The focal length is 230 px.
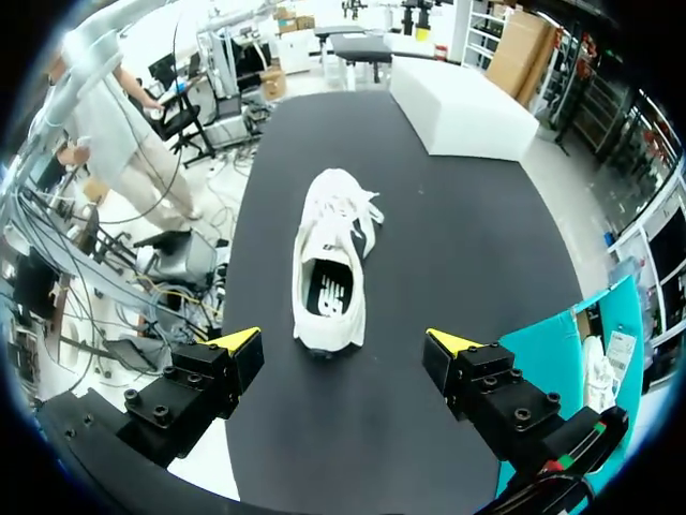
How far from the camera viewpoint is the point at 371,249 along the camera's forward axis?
34.9 cm

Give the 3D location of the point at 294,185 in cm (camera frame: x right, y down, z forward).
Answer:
(-9.6, -13.1, 42.3)

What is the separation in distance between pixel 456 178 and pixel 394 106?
1.089 ft

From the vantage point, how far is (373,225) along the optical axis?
0.368m

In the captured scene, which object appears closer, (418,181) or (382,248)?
(382,248)

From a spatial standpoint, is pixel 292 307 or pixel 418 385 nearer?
pixel 418 385

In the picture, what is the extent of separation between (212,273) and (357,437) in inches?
41.64

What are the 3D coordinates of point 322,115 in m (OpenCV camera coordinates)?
(-0.060, -0.386, 0.554)

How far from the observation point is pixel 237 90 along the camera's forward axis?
1476mm

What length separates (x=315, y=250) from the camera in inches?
9.66

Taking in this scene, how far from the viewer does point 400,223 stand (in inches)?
14.53

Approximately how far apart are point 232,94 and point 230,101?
0.147 m

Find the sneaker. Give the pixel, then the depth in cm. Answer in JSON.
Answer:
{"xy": [330, 259], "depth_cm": 24.0}

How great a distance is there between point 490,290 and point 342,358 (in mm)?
252

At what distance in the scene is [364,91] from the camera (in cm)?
63.2

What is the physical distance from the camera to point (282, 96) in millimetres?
2251

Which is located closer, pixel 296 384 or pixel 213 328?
pixel 296 384

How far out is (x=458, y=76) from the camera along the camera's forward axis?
1.401 feet
